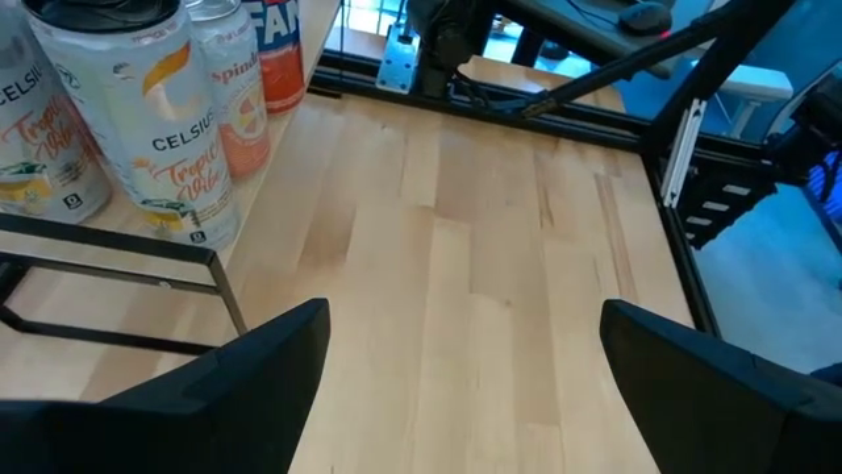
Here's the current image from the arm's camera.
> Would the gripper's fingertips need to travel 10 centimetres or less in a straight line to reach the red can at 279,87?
No
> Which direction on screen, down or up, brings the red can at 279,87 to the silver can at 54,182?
Down
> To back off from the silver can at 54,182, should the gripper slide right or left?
Right
